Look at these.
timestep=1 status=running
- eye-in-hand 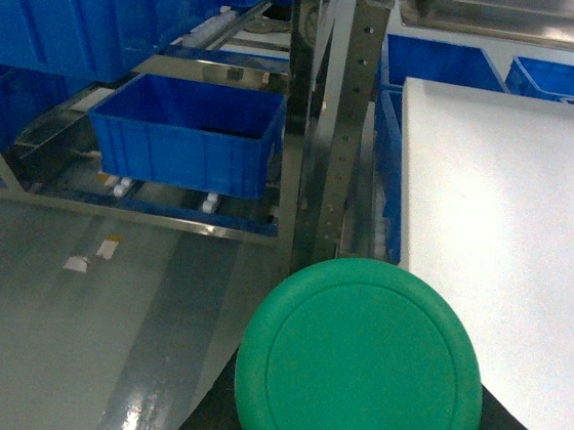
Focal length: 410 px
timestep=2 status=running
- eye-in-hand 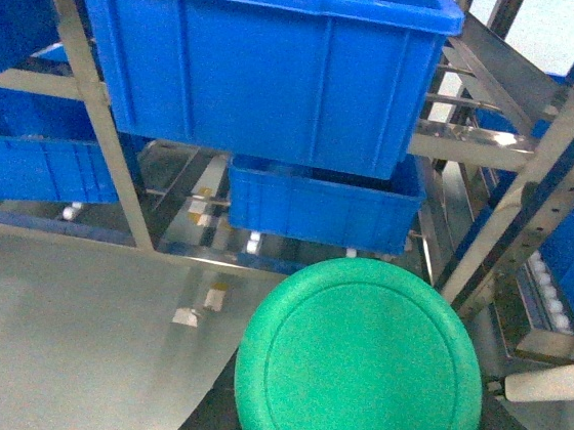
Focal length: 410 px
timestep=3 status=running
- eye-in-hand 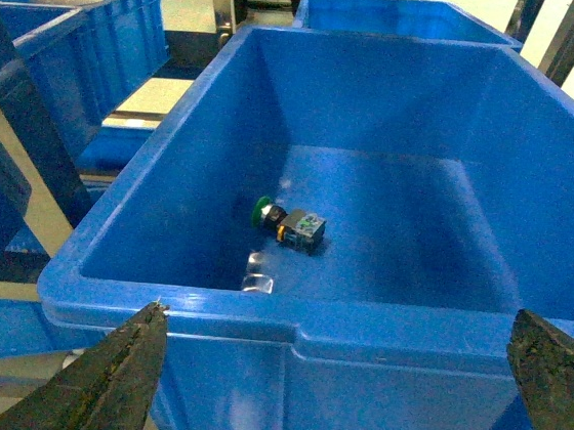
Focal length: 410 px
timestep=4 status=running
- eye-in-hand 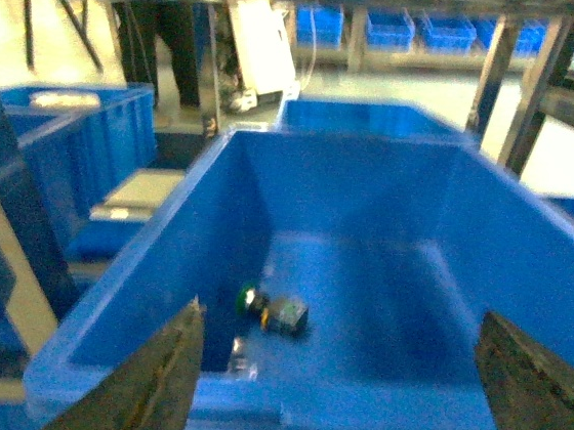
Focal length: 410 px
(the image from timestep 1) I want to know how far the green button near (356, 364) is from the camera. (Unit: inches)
2.5
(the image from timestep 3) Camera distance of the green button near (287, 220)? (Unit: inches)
17.4
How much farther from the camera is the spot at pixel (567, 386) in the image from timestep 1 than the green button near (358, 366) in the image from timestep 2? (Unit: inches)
8.7
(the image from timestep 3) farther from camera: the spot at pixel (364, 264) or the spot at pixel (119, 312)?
spot at pixel (364, 264)
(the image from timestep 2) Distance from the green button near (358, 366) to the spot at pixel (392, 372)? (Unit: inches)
0.2
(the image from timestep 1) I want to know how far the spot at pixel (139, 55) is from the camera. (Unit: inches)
22.0
